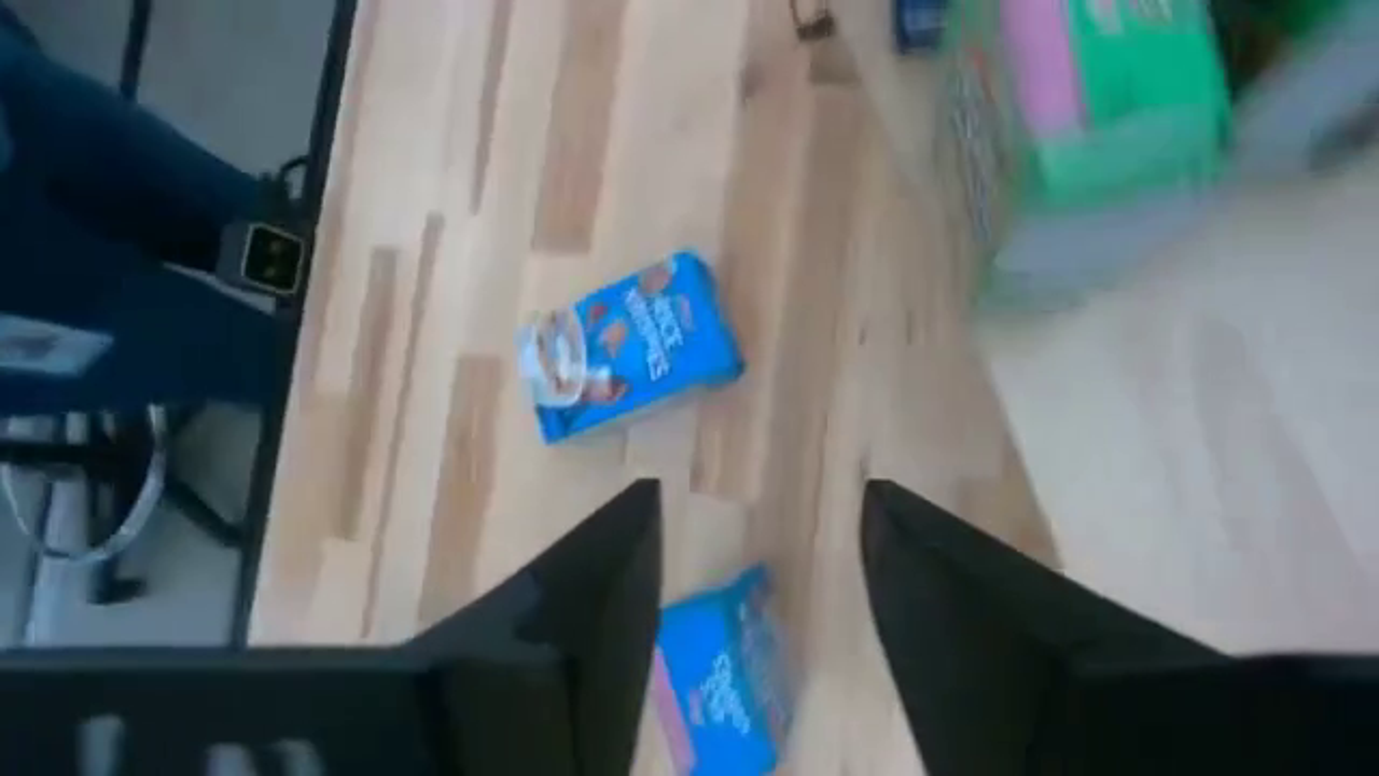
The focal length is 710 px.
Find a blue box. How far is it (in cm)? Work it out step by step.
Position in the image: (630, 348)
Edges: (527, 378), (721, 311)
Size in the image = √((721 − 527)² + (378 − 311)²) = 205 px
Physical size ≈ 12.2 cm
Depth = focal length × physical size ÷ size in the image = 710 × 12.2 ÷ 205 = 42.3 cm
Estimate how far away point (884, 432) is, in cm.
40.0
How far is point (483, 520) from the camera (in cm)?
46.3
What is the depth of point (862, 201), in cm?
41.6
